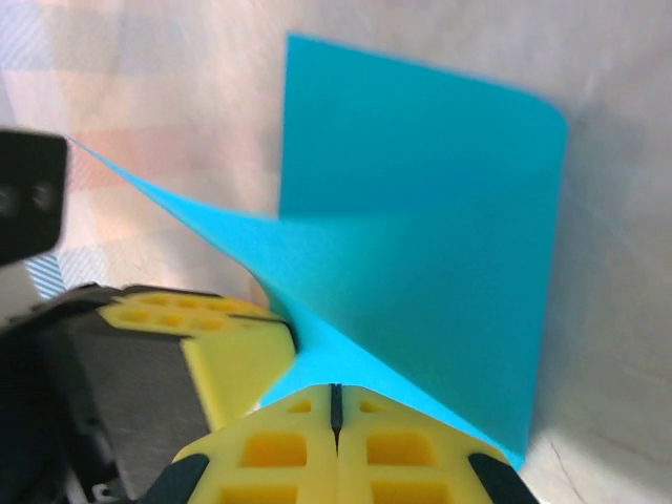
| the spot at pixel <623, 22> distance from viewpoint | 6.0 cm |
| the spot at pixel <132, 90> distance from lens | 20.7 cm |
| camera-to-spot at pixel <471, 317> distance | 9.1 cm |
| estimated 3D distance, the spot at pixel <53, 78> to the spot at pixel <184, 66> | 23.7 cm |
| shallower of the spot at pixel <189, 345> and the spot at pixel <53, 78> | the spot at pixel <189, 345> |
| far object the spot at pixel <227, 397> vs the spot at pixel <184, 66> | the spot at pixel <184, 66> |
